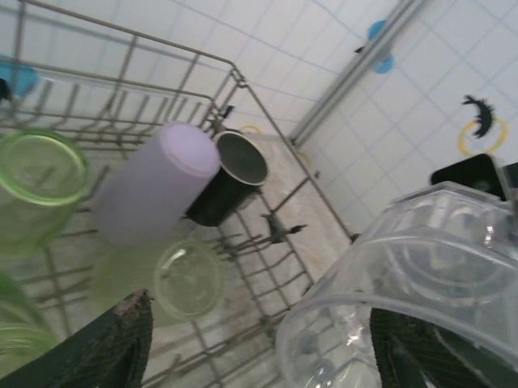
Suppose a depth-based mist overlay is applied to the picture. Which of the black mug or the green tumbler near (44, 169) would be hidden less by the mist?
the green tumbler
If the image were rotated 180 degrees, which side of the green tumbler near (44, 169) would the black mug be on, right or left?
left
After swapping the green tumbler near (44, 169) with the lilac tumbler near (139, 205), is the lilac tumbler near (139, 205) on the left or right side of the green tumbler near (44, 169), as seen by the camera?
left
